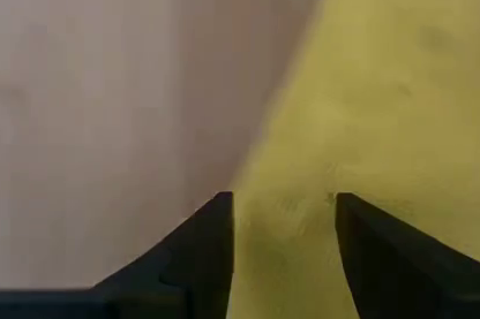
offset from gripper axis to the yellow cloth at (447, 112) (cm):
right by 6.1, up by 2.0
the yellow cloth at (447, 112) range from camera (cm):
13.9
